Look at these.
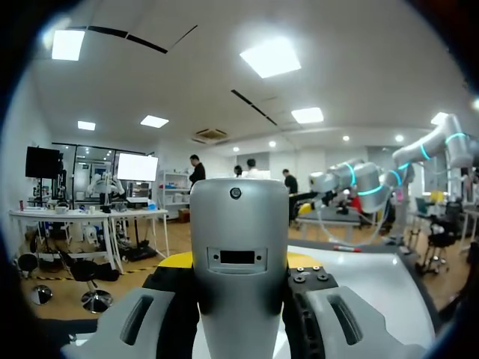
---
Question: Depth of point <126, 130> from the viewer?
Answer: roughly 3.34 meters

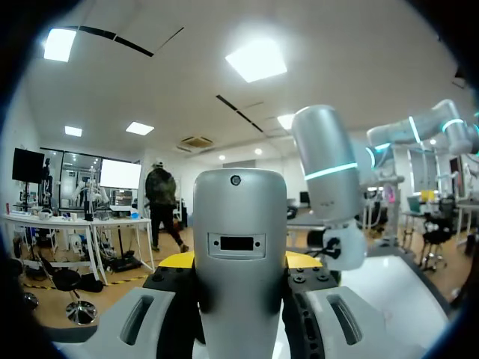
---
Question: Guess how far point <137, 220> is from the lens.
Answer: roughly 1.51 meters

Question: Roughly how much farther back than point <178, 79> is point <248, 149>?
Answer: roughly 3.05 meters

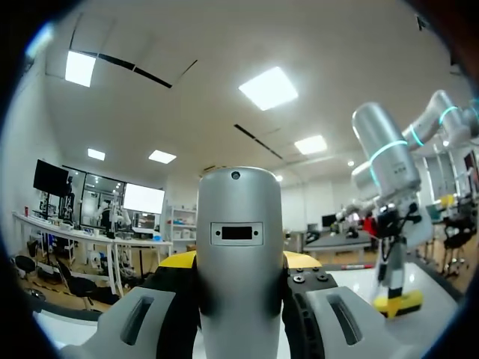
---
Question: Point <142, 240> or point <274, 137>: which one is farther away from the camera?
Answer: point <274, 137>

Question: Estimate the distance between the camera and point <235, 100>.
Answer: roughly 2.06 meters

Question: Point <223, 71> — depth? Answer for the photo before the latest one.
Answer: roughly 1.73 meters

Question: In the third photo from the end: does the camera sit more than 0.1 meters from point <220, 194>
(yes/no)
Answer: no

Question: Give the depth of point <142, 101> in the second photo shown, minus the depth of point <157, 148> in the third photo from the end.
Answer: -2.36 meters

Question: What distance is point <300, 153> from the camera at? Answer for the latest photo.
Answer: roughly 3.65 meters

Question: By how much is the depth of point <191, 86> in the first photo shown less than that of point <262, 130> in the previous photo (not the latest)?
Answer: 1.58 meters

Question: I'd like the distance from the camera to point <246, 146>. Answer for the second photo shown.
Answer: roughly 4.67 meters

